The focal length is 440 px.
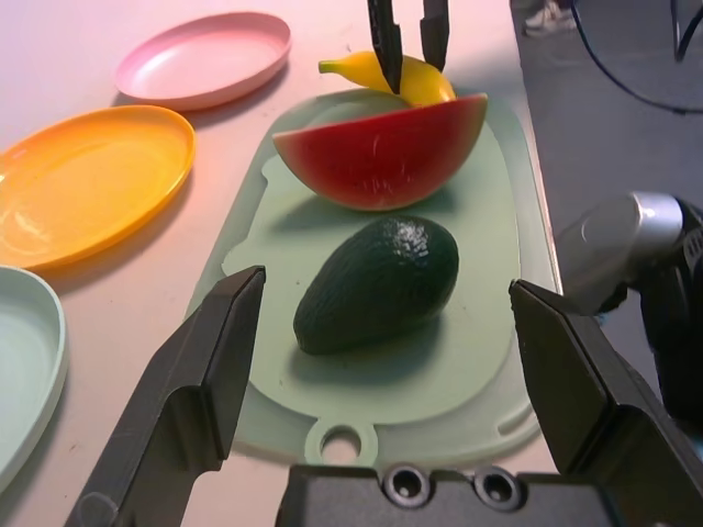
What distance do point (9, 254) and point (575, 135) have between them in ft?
6.101

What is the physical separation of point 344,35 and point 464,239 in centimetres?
35.8

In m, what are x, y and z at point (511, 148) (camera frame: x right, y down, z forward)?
(0.122, -0.089, 0.328)

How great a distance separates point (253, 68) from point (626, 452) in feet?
1.573

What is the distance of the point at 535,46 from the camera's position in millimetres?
2203

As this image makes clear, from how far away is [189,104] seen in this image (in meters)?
0.406

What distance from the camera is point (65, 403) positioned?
0.232 meters

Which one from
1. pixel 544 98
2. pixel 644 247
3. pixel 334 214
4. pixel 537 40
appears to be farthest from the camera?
pixel 537 40

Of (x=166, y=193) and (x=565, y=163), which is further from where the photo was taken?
(x=565, y=163)

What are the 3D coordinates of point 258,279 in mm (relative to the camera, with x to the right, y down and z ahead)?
(-25, 4, 117)

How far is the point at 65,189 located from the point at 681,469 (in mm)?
421

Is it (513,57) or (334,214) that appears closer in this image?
(334,214)

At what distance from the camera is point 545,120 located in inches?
70.57

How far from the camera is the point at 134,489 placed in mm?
63

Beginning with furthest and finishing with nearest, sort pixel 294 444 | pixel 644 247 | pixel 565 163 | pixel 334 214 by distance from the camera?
1. pixel 565 163
2. pixel 644 247
3. pixel 334 214
4. pixel 294 444

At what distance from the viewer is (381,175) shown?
27.3 centimetres

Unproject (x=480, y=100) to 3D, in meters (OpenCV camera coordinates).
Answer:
(0.077, -0.099, 0.257)

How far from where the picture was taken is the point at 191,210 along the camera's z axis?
0.326 meters

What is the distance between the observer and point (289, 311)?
0.247 m

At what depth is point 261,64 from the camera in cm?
46.3

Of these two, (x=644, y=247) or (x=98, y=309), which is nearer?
(x=98, y=309)

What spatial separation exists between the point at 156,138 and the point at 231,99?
0.270ft

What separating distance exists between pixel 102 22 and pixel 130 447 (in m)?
0.737
